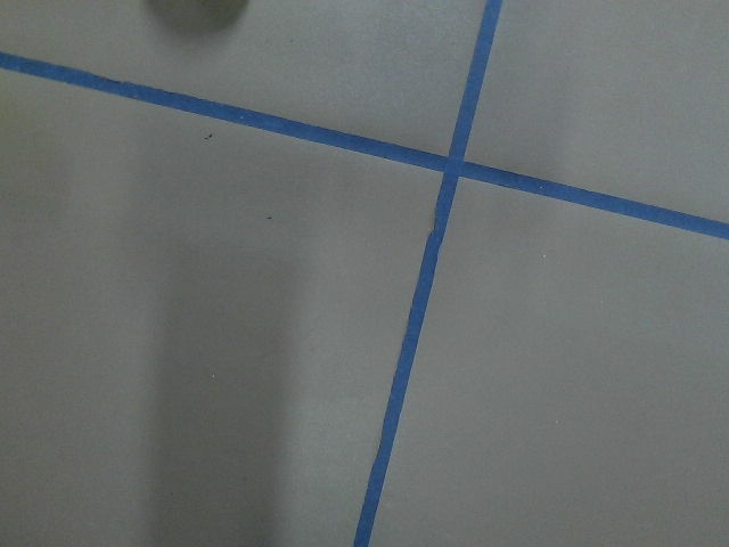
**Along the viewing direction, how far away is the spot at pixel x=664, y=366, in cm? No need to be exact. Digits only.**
35

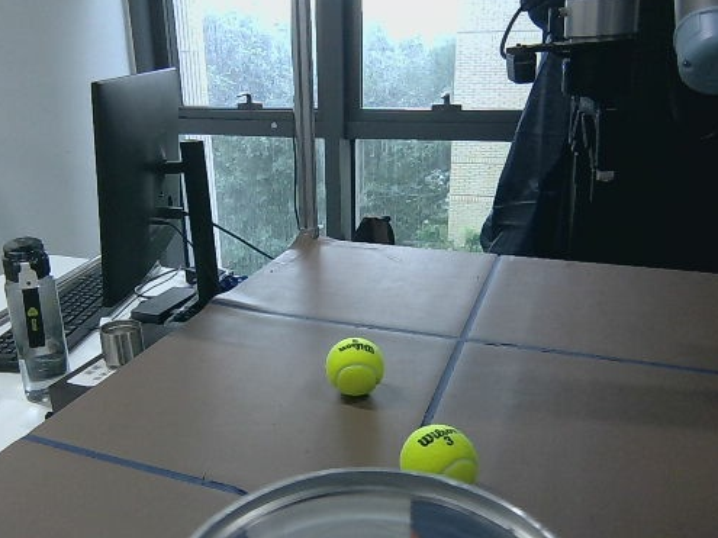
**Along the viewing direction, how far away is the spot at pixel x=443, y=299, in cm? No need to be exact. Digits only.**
110

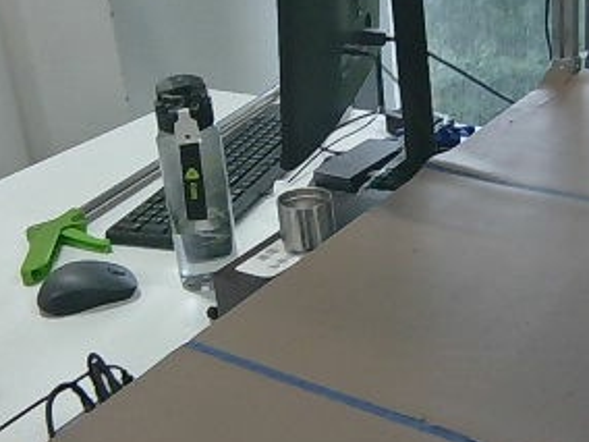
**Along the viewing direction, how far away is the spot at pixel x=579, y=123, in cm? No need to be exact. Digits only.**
92

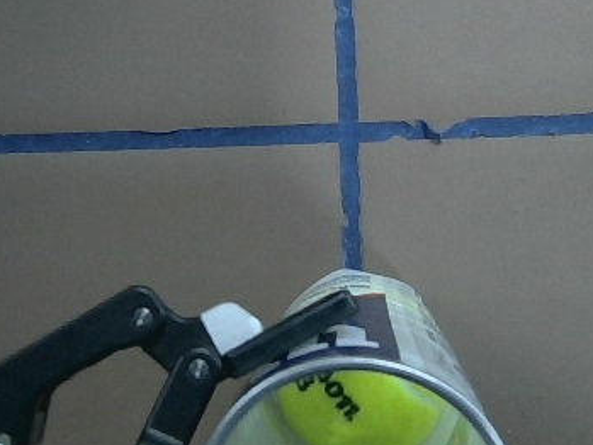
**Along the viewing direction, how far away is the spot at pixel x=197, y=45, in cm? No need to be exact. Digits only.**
40

